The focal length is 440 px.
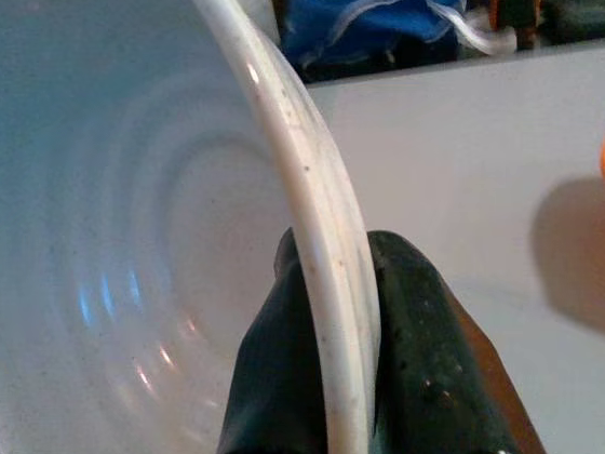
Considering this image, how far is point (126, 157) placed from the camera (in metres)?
0.139

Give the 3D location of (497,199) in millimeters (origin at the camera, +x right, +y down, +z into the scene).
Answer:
(155, -22, 347)

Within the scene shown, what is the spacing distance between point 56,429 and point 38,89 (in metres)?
0.111

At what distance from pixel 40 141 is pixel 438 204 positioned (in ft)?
0.961

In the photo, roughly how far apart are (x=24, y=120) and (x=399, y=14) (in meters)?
0.651

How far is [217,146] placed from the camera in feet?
0.405

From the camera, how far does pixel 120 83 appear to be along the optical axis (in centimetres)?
12.2

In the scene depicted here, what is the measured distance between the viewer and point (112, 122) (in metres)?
0.132

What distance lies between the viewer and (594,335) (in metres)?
0.235

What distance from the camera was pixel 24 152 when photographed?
139mm

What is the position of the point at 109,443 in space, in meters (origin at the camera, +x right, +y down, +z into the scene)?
(-0.065, 0.073, 0.154)

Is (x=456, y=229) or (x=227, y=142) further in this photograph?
(x=456, y=229)

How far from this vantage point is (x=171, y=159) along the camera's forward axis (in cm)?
13.5

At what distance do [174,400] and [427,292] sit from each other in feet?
0.389

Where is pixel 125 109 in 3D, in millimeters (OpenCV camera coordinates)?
(-51, -34, 128)

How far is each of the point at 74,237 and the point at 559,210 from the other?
31.6cm

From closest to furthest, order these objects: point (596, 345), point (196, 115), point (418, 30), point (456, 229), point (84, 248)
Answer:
point (196, 115)
point (84, 248)
point (596, 345)
point (456, 229)
point (418, 30)

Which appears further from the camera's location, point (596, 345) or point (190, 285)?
point (596, 345)

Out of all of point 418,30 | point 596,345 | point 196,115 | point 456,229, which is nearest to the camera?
point 196,115

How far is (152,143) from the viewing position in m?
0.134

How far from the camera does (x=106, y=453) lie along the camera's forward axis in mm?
153

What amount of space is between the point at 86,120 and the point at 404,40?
654 millimetres
